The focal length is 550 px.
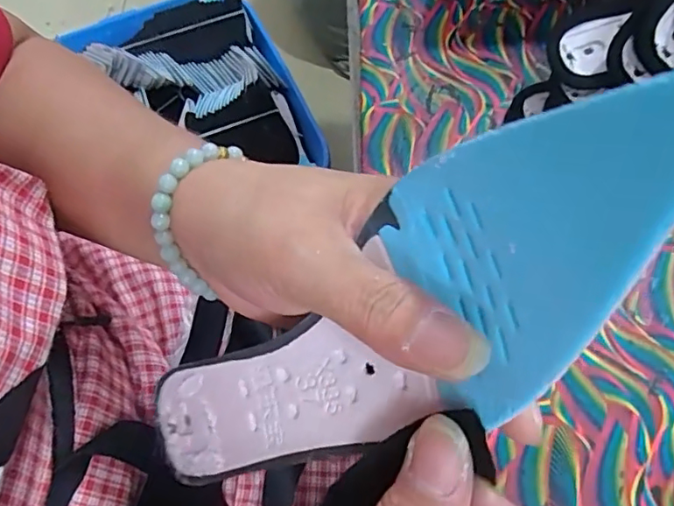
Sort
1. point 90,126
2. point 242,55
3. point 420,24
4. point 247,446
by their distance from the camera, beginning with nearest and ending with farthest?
1. point 247,446
2. point 90,126
3. point 420,24
4. point 242,55

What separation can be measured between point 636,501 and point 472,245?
0.687 feet

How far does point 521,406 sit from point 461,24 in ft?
1.131

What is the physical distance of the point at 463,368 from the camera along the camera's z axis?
0.139 metres

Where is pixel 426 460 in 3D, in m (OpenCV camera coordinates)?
(0.024, 0.057, 0.151)

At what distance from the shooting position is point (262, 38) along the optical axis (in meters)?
1.149

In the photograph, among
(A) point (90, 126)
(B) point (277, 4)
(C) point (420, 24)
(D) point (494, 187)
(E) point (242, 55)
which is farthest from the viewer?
(B) point (277, 4)

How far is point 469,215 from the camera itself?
144 mm

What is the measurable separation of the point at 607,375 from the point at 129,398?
284 mm

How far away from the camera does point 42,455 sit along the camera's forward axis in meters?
0.281

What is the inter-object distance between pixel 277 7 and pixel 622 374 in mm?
1343

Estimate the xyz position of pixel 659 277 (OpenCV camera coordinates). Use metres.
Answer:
(0.186, 0.014, 0.319)

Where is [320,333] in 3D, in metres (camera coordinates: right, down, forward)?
(-0.006, 0.027, 0.188)

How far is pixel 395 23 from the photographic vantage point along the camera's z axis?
0.414 m

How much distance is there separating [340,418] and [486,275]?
0.075 m

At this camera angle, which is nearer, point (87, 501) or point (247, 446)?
point (247, 446)

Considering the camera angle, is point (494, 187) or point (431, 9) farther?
point (431, 9)

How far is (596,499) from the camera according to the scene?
0.275m

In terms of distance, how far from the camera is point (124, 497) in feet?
1.059

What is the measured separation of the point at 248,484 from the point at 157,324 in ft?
0.430

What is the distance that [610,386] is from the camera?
0.970 feet

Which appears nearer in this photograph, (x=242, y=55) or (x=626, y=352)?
(x=626, y=352)

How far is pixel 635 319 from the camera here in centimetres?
31.1
